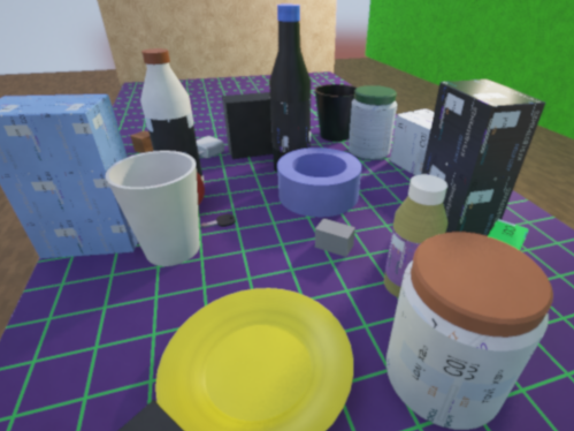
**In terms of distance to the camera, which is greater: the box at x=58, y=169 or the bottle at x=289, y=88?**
the bottle

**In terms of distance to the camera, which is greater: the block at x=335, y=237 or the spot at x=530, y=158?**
the spot at x=530, y=158

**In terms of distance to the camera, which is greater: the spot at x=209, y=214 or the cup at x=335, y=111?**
the cup at x=335, y=111

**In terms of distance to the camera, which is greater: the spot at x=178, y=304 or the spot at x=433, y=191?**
the spot at x=178, y=304

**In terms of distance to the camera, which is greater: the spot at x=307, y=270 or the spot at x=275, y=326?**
the spot at x=307, y=270

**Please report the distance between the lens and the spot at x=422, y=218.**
~29.5 cm

